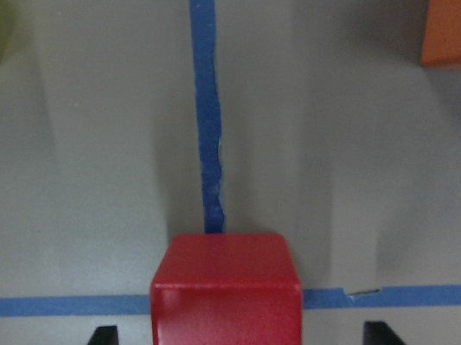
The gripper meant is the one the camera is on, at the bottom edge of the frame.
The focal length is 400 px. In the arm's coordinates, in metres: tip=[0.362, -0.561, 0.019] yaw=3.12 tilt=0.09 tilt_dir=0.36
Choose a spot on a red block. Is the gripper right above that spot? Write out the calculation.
Red block: at (226, 312)
Spot straight below the gripper: (238, 332)
Error right in the picture ~ -0.002 m
Error up in the picture ~ 0.022 m
Picture right, in the arm's axes = (cos(yaw), sin(yaw)) = (cos(3.12), sin(3.12)) = (-1.000, 0.022)
Picture up, in the arm's axes = (-sin(yaw), cos(yaw)) = (-0.022, -1.000)
Move = error right * picture right + error up * picture up = -0.002 * (-1.000, 0.022) + 0.022 * (-0.022, -1.000) = (0.002, -0.022) m
Target = tip + move = (0.362, -0.561) + (0.002, -0.022) = (0.364, -0.583) m
Distance to move = sqrt(0.002**2 + (-0.022)**2) = 0.022 m
Lined up (within 0.02 m)? 0.022 >= 0.02, so no
